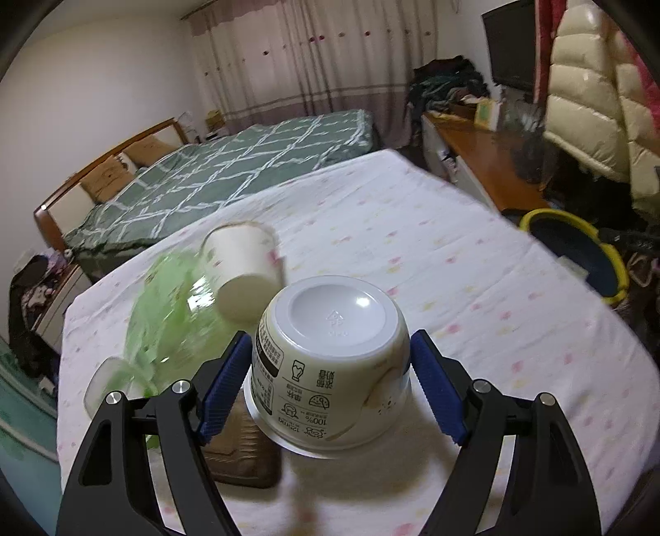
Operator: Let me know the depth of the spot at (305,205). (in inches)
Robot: 13.1 in.
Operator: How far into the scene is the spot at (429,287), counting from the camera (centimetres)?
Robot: 20.5 cm.
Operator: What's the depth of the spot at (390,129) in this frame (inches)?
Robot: 97.8 in.
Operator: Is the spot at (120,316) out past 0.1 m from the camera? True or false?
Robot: True.
